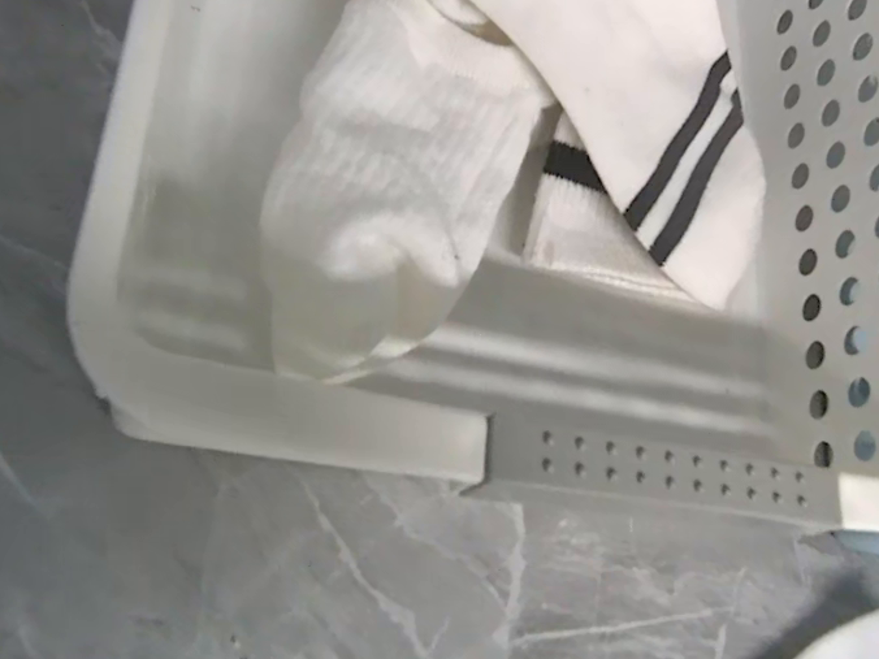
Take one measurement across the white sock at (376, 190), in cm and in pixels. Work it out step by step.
Actual span ≈ 5.4 cm
Opposite edges: (282, 149), (487, 239)
Apparent span = √((487 − 282)² + (239 − 149)²) = 224 px
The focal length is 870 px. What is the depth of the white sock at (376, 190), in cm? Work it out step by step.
Depth = focal length × actual span ÷ apparent span = 870 × 5.4 ÷ 224 = 21.0 cm
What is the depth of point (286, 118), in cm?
23.6
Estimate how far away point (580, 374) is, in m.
0.255
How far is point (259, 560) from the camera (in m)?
0.200
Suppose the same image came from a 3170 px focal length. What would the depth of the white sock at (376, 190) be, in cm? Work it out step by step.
Depth = focal length × actual span ÷ apparent span = 3170 × 5.4 ÷ 224 = 76.4 cm
